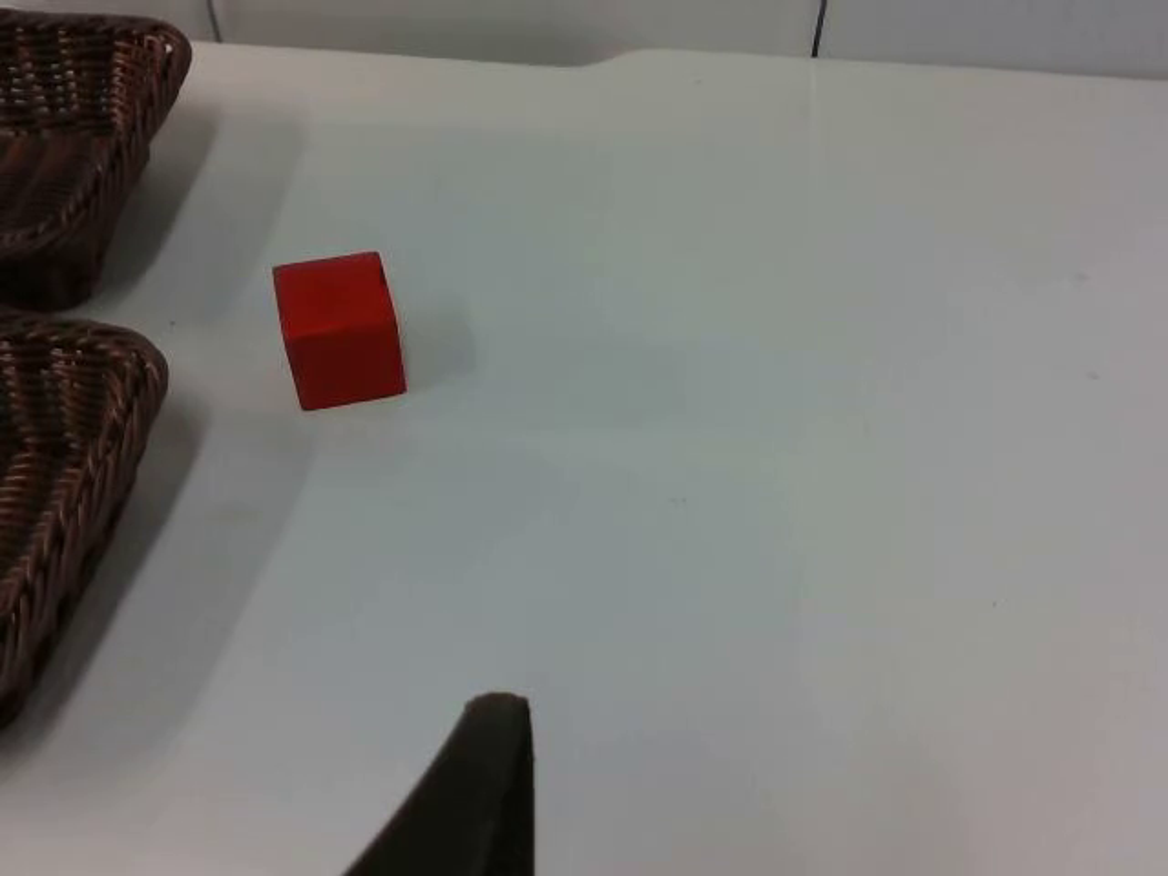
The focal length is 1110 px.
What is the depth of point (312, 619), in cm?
44.4
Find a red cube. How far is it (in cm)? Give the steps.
Position in the image: (338, 327)
Edge pixels: (327, 257), (351, 401)
Size in pixels = √((351 − 327)² + (401 − 257)²) = 146 px
Actual size ≈ 6.7 cm
Distance = focal length × actual size ÷ size in pixels = 1110 × 6.7 ÷ 146 = 50.9 cm
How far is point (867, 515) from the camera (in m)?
0.48
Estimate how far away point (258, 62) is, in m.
0.71
